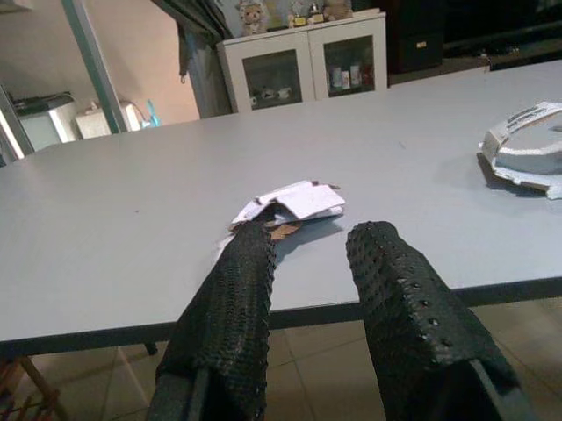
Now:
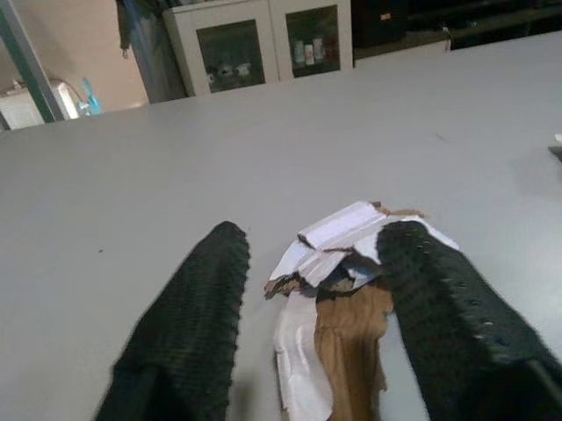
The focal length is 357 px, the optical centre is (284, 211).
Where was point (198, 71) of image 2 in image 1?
[242, 93]
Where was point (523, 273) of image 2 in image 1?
hidden
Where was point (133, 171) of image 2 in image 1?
[167, 167]
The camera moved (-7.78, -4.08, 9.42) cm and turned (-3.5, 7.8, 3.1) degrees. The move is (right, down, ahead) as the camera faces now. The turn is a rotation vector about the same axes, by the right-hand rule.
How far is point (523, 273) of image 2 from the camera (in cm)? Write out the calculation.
Same point in image 1: hidden, so can't triangulate
Depth ≈ 19.4 cm
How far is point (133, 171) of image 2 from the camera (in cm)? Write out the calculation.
Same point in image 1: (167, 167)
Lens distortion: small
Without the rotation = (167, 167) rotated by (3.5, -7.8, -3.1) degrees = (106, 150)
Shift in x = 106 - 133 = -27 px
Pixels from centre = 106 - 284 = -178 px
Depth = (focal length × move right - pixels from centre × move ahead) / shift = (357 × (-7.78) - (-178) × 9.42) / (-27) = (-2777.46 - (-1676.76)) / (-27) = -1100.7 / (-27) = 40.8 cm
